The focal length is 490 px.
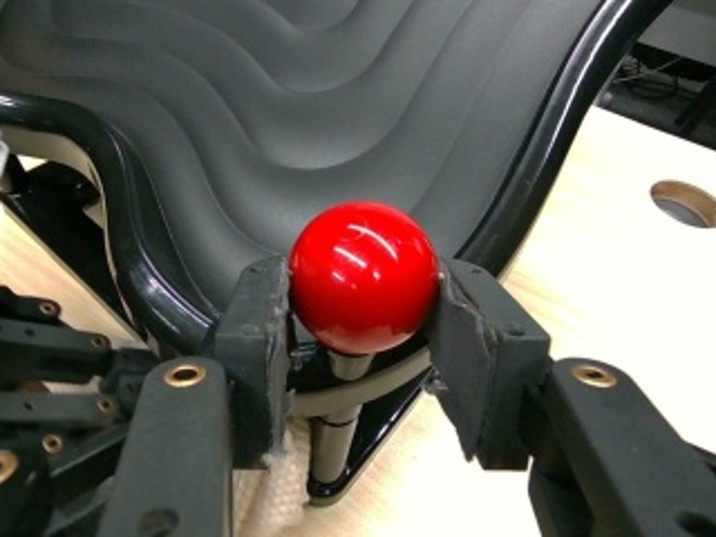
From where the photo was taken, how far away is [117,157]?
0.510 feet

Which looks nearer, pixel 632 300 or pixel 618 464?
pixel 618 464

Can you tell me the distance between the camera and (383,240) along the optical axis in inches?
3.67

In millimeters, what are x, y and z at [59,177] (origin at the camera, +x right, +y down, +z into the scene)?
(-200, -61, 308)

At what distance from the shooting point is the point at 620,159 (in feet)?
1.28

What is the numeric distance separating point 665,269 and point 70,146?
0.34 metres

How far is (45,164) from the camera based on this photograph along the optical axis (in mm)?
314

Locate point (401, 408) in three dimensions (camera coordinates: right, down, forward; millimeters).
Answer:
(20, 65, 226)

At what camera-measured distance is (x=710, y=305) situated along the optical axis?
30.3cm

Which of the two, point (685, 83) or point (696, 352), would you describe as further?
point (685, 83)

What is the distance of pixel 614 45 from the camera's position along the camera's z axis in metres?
0.15

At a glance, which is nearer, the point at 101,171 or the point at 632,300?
the point at 101,171

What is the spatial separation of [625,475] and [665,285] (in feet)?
0.99

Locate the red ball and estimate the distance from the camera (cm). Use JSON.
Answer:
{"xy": [361, 274], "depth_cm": 9.0}

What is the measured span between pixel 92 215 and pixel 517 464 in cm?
29.3

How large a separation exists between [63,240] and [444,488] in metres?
0.25

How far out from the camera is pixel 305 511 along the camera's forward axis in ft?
0.66

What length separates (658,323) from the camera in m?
0.29
